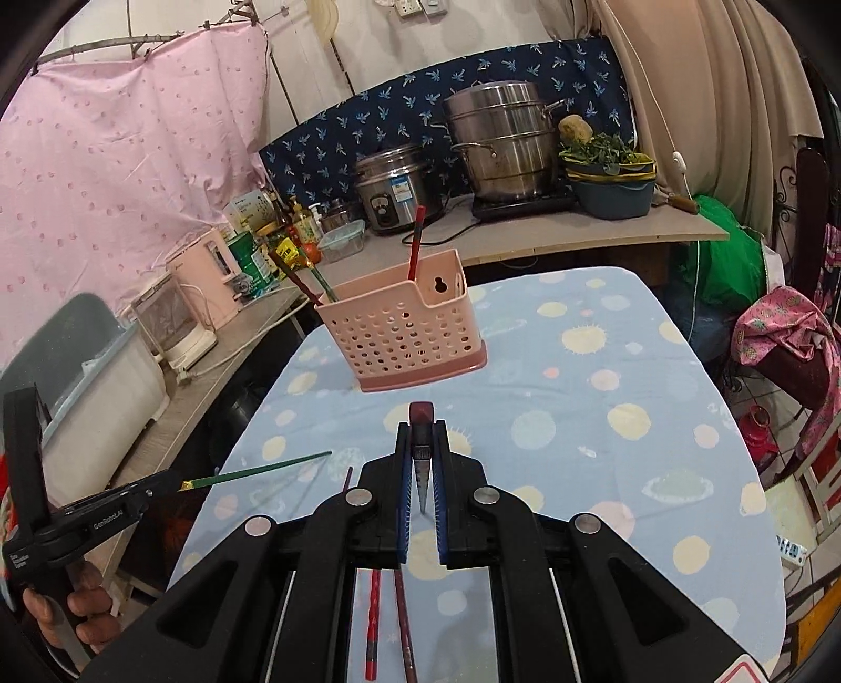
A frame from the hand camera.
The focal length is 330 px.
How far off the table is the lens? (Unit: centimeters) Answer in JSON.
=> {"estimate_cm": 27.5}
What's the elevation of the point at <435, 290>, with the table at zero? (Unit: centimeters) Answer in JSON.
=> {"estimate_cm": 9.5}
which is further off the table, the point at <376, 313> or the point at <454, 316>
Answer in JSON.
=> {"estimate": "point at <376, 313>"}
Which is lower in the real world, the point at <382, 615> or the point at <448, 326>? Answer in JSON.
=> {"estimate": "point at <382, 615>"}
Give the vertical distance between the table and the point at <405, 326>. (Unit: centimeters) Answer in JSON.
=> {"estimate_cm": 8.8}
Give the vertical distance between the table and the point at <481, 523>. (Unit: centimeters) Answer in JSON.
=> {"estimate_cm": 20.0}
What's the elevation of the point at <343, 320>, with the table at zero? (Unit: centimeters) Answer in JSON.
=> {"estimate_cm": 11.7}
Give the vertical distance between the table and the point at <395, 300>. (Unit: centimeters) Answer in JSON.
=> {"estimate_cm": 12.6}
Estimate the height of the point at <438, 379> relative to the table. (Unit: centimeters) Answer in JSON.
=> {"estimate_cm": 0.0}
